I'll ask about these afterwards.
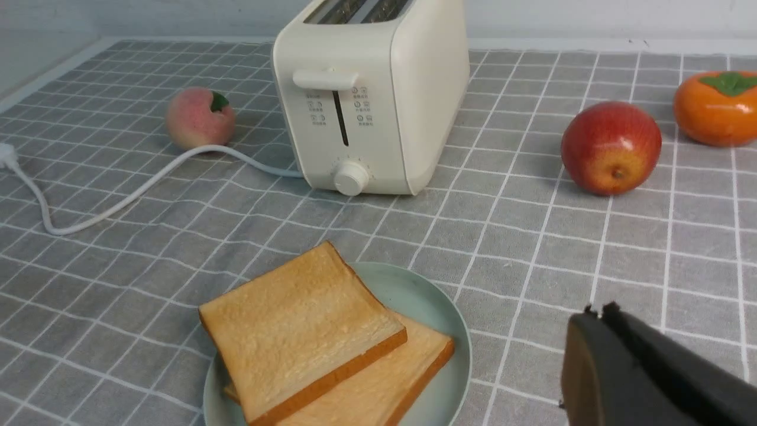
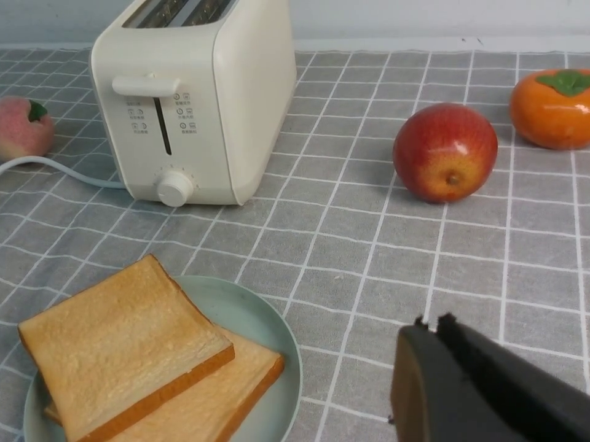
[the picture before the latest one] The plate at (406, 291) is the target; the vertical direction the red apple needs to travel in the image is down.
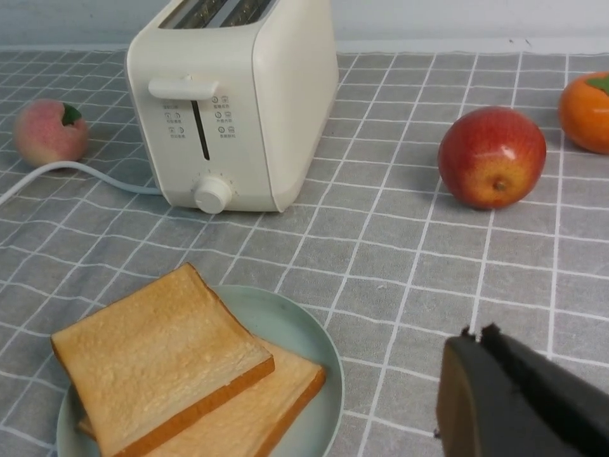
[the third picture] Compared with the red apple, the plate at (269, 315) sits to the left in the photo.
